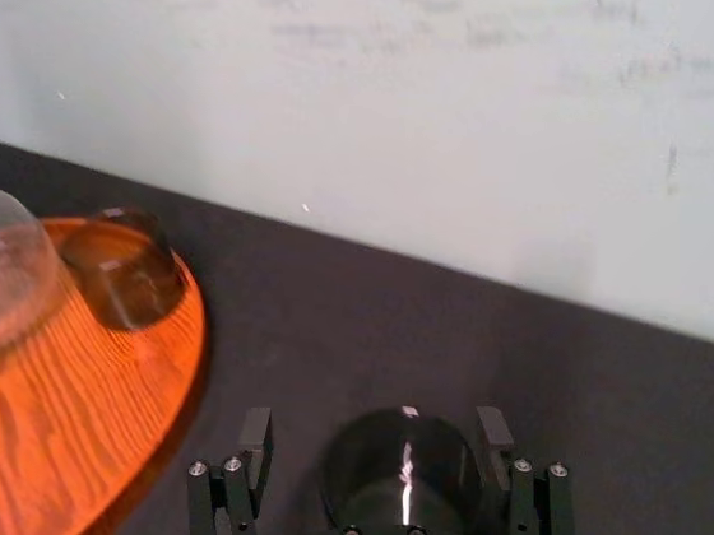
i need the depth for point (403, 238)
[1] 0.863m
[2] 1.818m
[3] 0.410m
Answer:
3
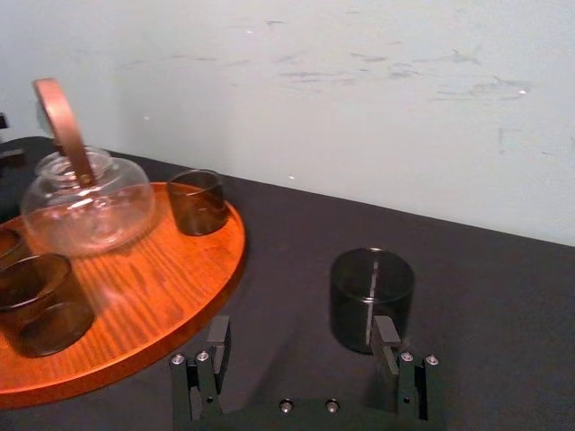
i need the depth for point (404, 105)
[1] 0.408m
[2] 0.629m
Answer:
1
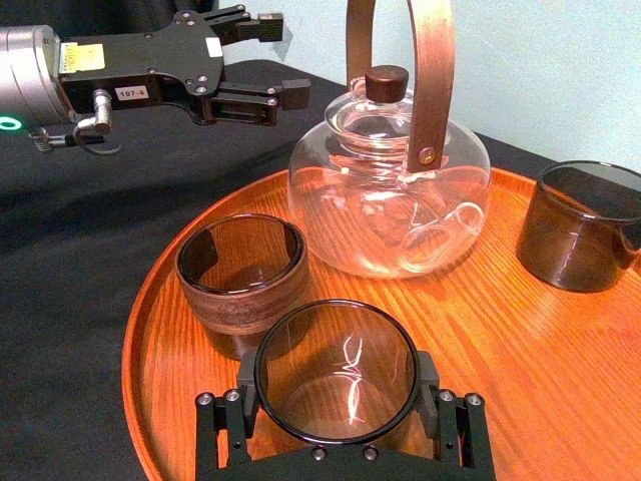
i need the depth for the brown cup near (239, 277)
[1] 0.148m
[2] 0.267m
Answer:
2
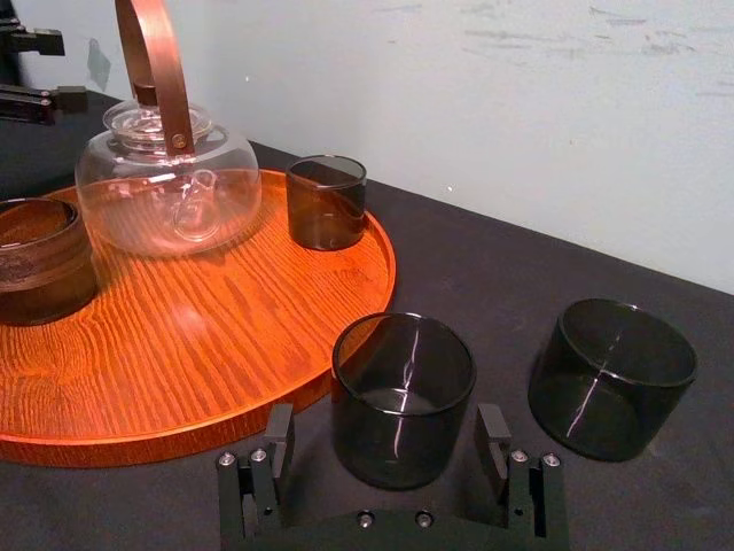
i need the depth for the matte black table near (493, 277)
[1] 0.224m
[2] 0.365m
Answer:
2
